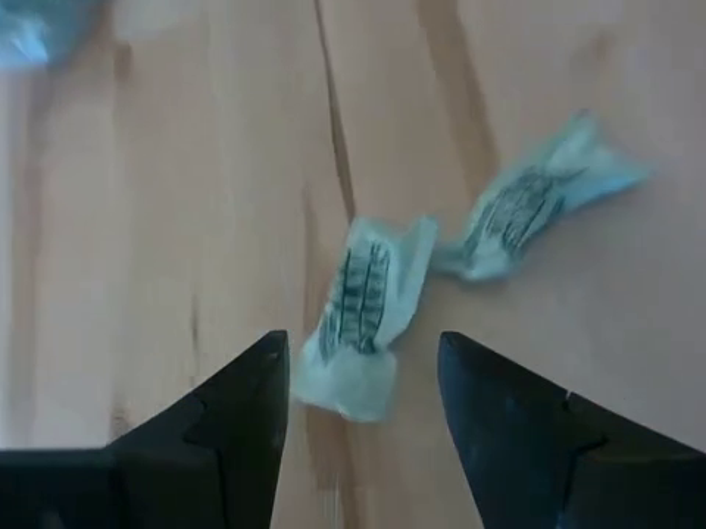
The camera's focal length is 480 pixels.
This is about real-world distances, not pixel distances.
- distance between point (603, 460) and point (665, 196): 9.5 cm
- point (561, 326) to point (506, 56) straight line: 8.3 cm
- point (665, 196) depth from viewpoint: 12.6 cm
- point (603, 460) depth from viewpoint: 5.6 cm
